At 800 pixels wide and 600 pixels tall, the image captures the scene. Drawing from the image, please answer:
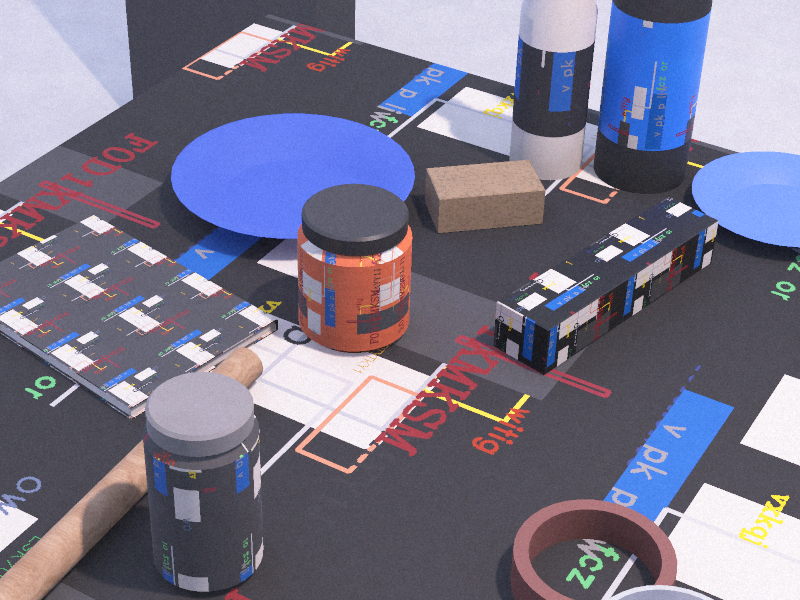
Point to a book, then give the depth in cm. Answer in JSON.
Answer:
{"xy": [120, 313], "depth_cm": 109.4}

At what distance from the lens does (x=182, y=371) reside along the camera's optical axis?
3.421 ft

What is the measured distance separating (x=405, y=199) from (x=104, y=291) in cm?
24.1

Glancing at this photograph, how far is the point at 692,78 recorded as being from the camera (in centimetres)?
121.4

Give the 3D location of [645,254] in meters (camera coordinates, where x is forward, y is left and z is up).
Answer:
(1.120, -0.176, 0.033)

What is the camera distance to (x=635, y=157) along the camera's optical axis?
1245mm

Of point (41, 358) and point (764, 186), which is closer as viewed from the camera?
point (41, 358)

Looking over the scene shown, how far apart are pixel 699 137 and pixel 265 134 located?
1.774 meters

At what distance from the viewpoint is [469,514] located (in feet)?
3.125

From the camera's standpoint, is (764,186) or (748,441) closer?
(748,441)

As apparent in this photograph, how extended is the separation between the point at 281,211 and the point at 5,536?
386mm

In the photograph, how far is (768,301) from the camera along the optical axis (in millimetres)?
1144

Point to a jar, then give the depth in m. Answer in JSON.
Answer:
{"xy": [354, 268], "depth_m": 1.033}

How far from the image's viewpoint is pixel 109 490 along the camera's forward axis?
3.033ft

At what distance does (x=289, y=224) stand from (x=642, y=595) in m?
0.514

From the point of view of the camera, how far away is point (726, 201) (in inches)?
49.05

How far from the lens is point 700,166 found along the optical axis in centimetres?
130.1

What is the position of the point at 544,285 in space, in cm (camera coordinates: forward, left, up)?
(108.5, -10.0, 1.0)

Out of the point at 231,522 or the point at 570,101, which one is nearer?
the point at 231,522
